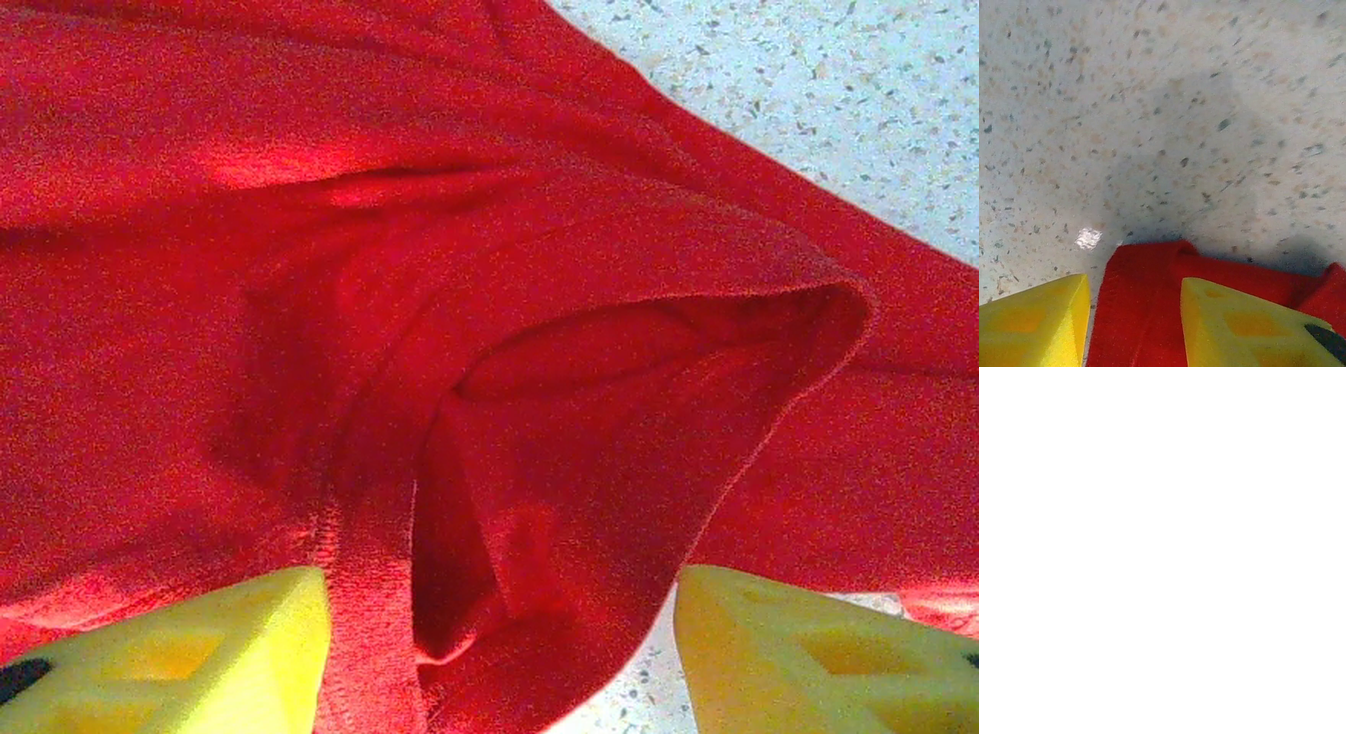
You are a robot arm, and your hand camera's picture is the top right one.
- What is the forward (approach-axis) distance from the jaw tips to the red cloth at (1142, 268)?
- About 14 millimeters along the axis.
